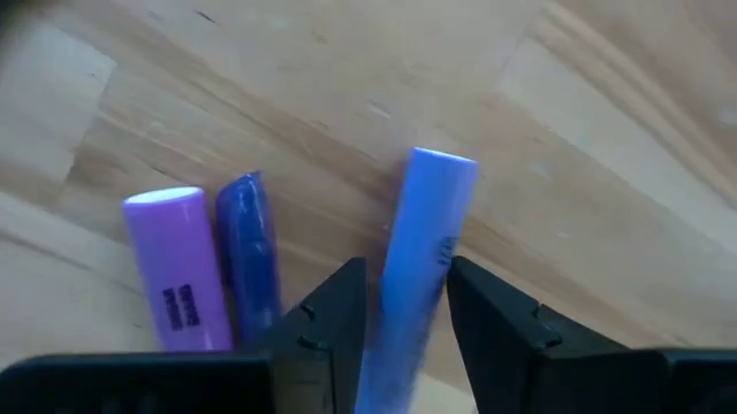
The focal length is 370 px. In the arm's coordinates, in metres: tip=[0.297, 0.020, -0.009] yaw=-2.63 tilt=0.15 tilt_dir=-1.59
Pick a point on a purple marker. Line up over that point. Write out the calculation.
Purple marker: pixel (165, 213)
Where the gripper would land: (412, 271)
Error right in the picture ≈ -0.061 m
Error up in the picture ≈ 0.022 m
Picture right, in the arm's axes = (cos(yaw), sin(yaw)) = (cos(-2.63), sin(-2.63)) = (-0.872, -0.490)
Picture up, in the arm's axes = (-sin(yaw), cos(yaw)) = (0.490, -0.872)
Move = error right × picture right + error up × picture up = -0.061 × (-0.872, -0.490) + 0.022 × (0.490, -0.872) = (0.064, 0.011) m
Target = tip + move = (0.297, 0.020) + (0.064, 0.011) = (0.361, 0.031) m
Length of the move = √(0.064² + 0.011²) = 0.065 m
Lined up already (within 0.02 m)? 0.065 ≥ 0.02, so no
